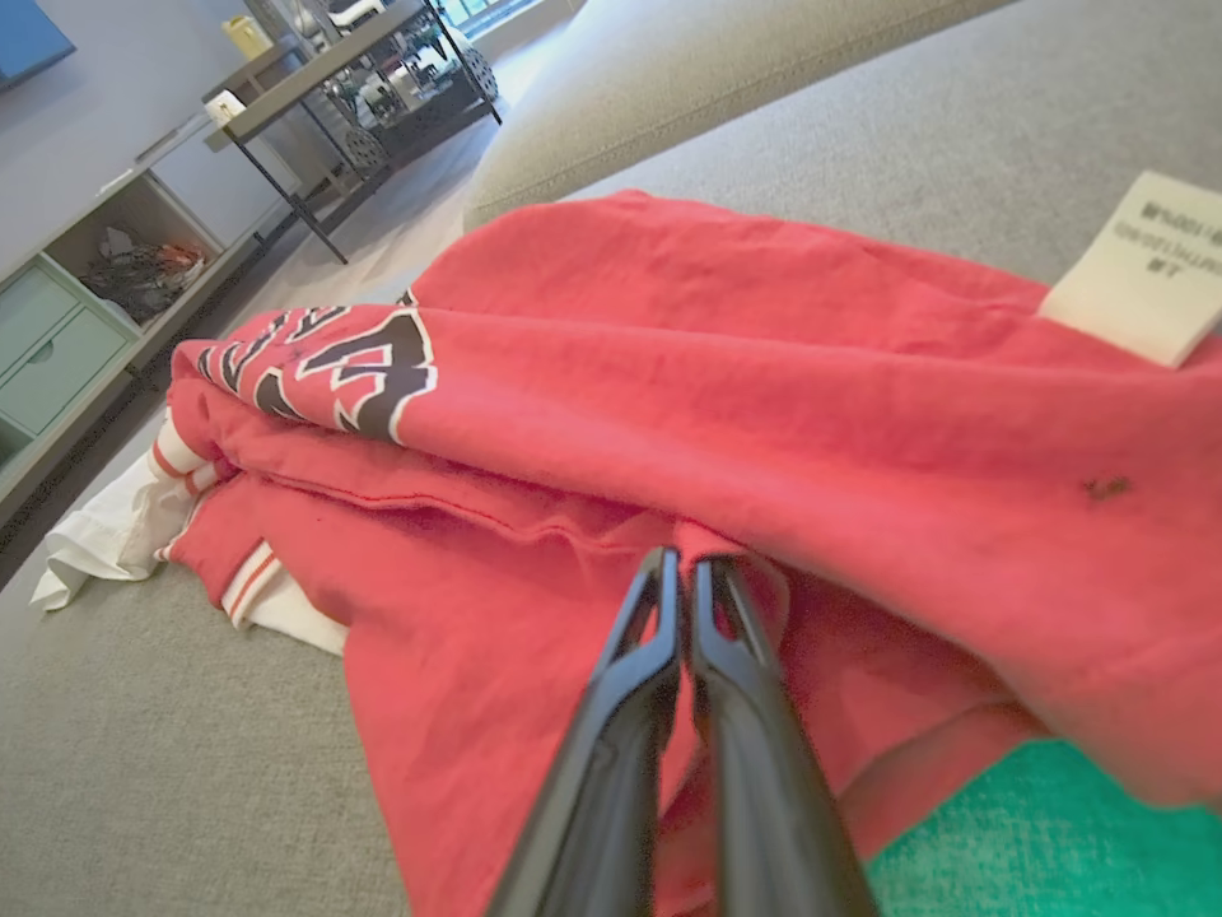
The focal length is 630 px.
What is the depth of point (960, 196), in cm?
16.8
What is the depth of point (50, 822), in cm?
19.2
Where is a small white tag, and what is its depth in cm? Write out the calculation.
Location: (1165, 269)
Edge pixels: (1106, 342), (1220, 195)
Apparent size = √((1220 − 1106)² + (342 − 195)²) = 186 px
Physical size ≈ 3.1 cm
Depth = focal length × physical size / apparent size = 630 × 3.1 / 186 = 10.5 cm
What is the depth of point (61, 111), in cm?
202.1
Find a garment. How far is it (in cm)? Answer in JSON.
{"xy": [1102, 549], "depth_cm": 9.0}
